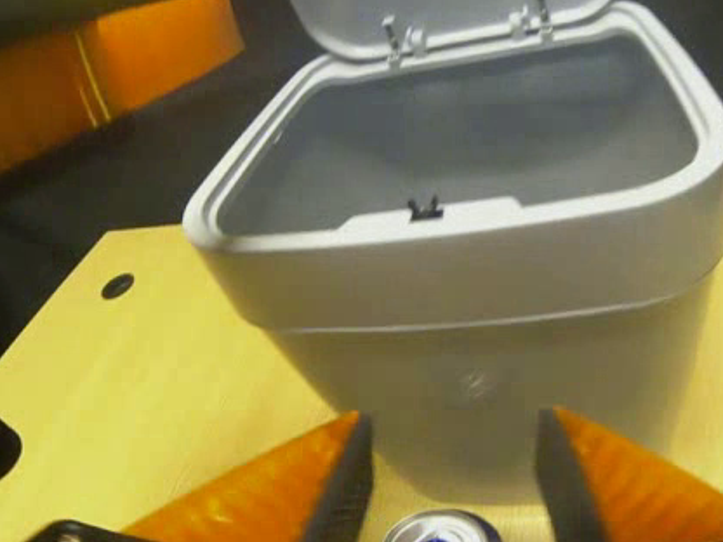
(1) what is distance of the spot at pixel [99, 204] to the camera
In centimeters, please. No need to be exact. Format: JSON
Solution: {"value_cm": 84}
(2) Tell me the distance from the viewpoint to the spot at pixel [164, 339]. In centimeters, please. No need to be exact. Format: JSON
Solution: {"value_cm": 60}
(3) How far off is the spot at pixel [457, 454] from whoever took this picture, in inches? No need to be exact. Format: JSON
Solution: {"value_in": 11}
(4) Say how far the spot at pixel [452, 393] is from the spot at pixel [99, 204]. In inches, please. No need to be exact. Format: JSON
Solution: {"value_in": 31}
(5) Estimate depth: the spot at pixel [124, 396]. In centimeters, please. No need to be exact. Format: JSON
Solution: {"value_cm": 55}
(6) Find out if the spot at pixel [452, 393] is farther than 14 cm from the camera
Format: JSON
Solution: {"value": true}
